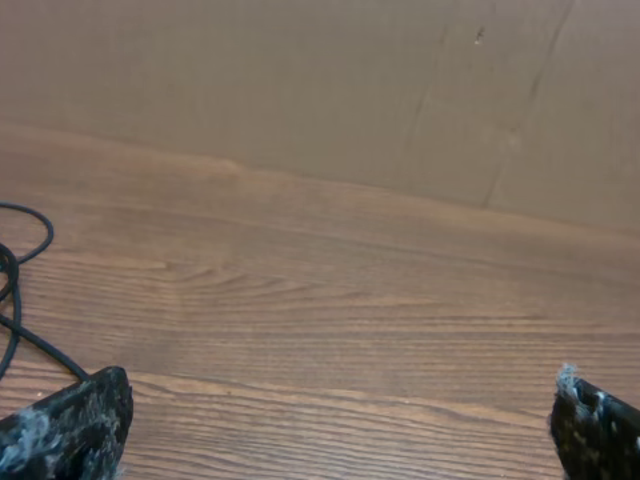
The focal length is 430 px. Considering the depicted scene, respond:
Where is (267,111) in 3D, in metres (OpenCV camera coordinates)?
(-0.068, -0.168, 0.570)

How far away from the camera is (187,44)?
531 millimetres

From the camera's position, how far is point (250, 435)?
26.3 centimetres

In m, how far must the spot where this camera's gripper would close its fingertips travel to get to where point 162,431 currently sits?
0.203

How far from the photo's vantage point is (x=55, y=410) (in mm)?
74

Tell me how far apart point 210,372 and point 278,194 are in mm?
291

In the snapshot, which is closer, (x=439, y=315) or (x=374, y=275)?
(x=439, y=315)

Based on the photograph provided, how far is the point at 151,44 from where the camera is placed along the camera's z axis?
0.531m

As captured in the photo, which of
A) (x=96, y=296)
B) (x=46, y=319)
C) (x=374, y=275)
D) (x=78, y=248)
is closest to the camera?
(x=46, y=319)

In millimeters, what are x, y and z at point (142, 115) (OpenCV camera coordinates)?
(-228, -161, 572)

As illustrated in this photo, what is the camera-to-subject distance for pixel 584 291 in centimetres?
48.4

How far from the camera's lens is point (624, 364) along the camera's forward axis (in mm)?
382

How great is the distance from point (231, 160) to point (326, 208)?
15.9cm

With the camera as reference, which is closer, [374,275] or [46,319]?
[46,319]

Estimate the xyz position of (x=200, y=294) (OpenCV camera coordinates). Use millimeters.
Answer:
(-97, 44, 363)

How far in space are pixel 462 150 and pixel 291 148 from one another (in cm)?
23.8

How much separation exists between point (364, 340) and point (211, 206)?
0.241 metres

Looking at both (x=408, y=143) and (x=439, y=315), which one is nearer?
(x=439, y=315)

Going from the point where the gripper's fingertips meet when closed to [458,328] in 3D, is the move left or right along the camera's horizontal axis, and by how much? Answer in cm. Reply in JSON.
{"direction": "right", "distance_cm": 12.0}

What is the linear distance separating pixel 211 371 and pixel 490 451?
0.195 metres

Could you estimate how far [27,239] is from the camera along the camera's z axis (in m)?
0.383

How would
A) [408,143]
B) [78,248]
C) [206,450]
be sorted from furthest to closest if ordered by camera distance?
[408,143]
[78,248]
[206,450]

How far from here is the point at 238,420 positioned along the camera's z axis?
0.886 ft

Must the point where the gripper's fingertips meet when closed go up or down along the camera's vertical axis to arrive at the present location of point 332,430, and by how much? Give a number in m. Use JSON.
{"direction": "down", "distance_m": 0.087}

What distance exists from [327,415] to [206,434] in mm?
76

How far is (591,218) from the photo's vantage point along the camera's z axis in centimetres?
65.5

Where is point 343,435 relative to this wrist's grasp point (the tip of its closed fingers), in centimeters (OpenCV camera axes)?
(1.0, 9.0, 17.9)
